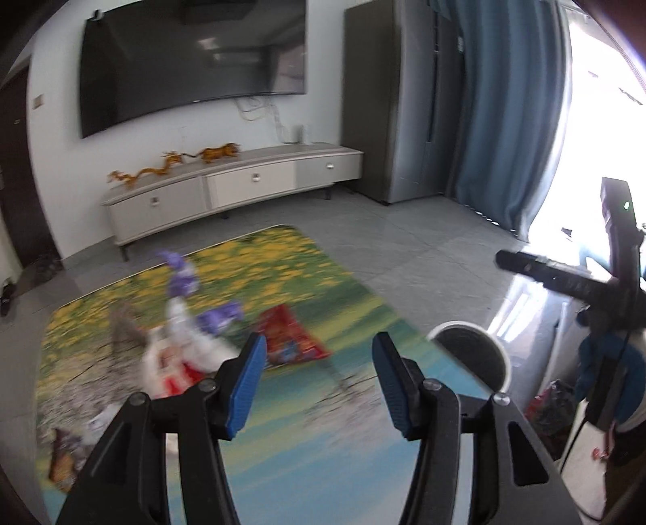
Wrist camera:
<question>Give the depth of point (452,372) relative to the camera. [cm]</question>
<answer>24.9cm</answer>
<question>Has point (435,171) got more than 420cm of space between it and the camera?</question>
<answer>no</answer>
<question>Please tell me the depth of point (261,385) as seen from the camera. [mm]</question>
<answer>243mm</answer>
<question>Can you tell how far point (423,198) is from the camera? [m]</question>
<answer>2.056m</answer>
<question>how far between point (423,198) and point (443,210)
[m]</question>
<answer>0.260m</answer>
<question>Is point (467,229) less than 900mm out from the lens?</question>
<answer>no</answer>
